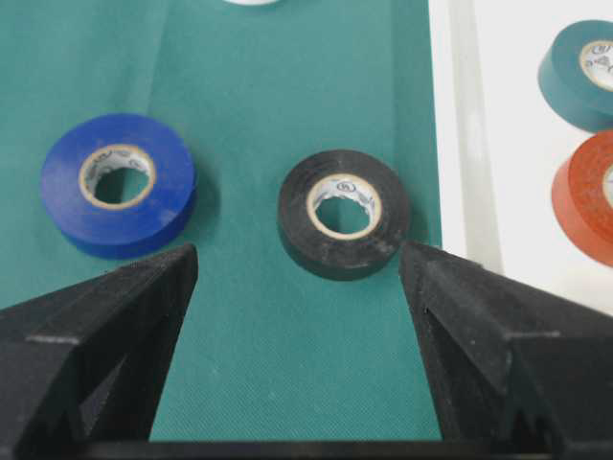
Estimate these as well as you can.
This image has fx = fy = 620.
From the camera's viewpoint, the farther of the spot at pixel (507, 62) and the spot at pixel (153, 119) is the spot at pixel (507, 62).
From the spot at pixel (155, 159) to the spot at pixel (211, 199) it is 1.4 inches.
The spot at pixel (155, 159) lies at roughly 12.1 inches from the camera.
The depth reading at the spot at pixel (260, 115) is 13.7 inches.
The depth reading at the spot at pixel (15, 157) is 12.8 inches.
